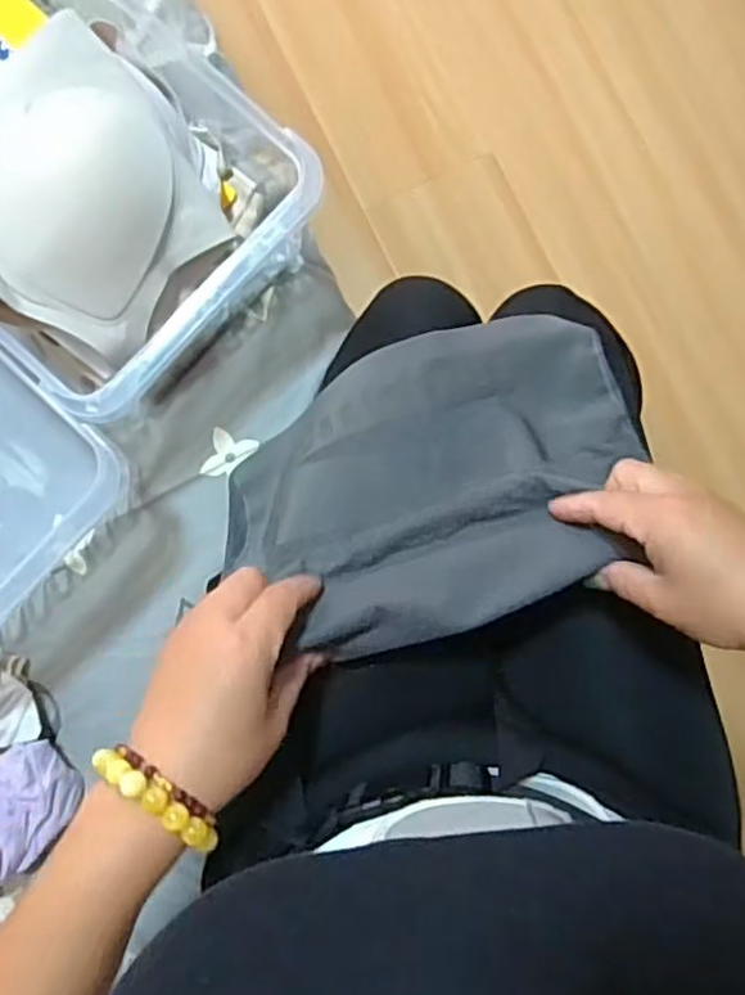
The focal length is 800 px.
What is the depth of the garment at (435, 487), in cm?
51.6
